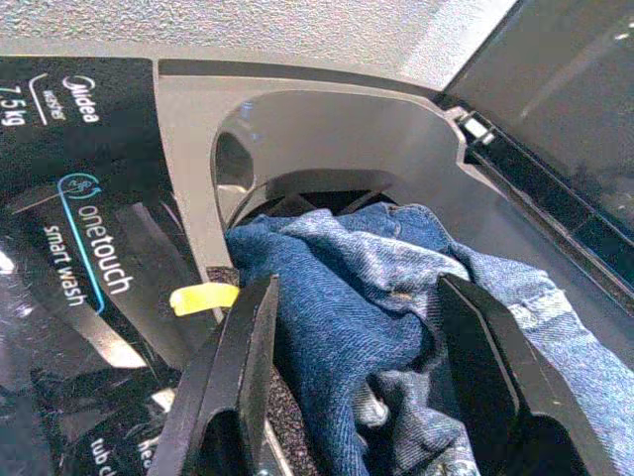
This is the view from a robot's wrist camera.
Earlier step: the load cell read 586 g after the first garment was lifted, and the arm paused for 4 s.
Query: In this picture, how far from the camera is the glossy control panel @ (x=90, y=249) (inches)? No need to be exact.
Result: about 4 in
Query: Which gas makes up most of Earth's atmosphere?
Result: Nitrogen
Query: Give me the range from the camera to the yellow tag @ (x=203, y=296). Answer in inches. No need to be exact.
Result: about 4 in
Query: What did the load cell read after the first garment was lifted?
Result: 586 g
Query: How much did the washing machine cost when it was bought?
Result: The photo doesn't show what the machine cost, so I can't tell.
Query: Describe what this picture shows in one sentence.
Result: A gripper with two dark fingers is at the opening of a Midea top-loading washer, with blue denim fabric bunched between the fingers and spilling over the edge.
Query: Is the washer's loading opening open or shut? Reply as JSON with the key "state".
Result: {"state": "open"}
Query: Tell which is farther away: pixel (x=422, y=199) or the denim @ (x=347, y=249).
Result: pixel (x=422, y=199)
